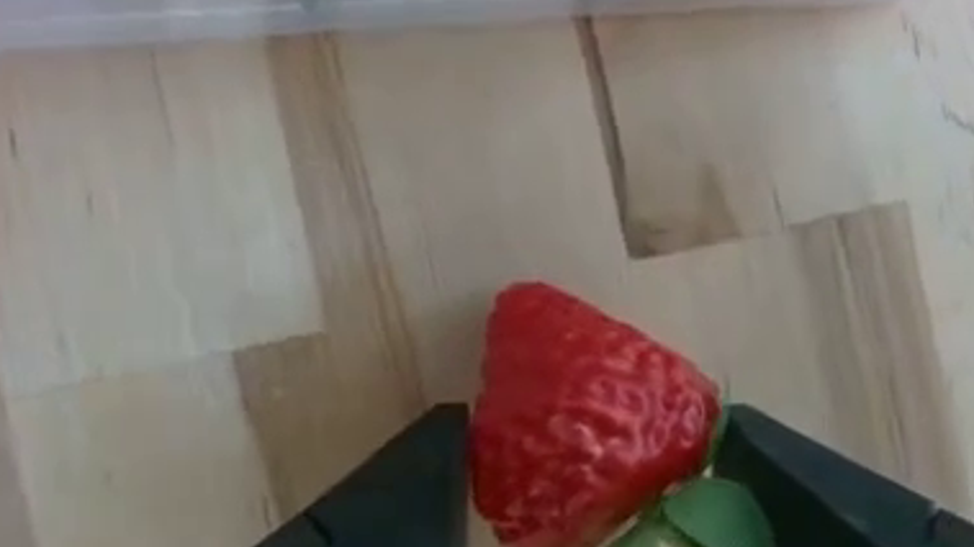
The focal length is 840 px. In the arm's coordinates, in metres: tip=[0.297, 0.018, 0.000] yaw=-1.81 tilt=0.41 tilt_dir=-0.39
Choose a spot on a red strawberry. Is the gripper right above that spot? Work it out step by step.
Red strawberry: pixel (589, 448)
Spot straight below the gripper: (615, 440)
Gap right in the picture ≈ -0.005 m
Gap up in the picture ≈ 0.000 m
Picture right, in the arm's axes = (cos(yaw), sin(yaw)) = (cos(-1.81), sin(-1.81)) = (-0.237, -0.972)
Picture up, in the arm's axes = (-sin(yaw), cos(yaw)) = (0.972, -0.237)
Move = gap right × picture right + gap up × picture up = -0.005 × (-0.237, -0.972) + 0.000 × (0.972, -0.237) = (0.001, 0.005) m
New position = tip + move = (0.297, 0.018) + (0.001, 0.005) = (0.298, 0.023) m
Length of the move = √(0.001² + 0.005²) = 0.005 m
Lined up (within 0.02 m)? 0.005 < 0.02, so yes
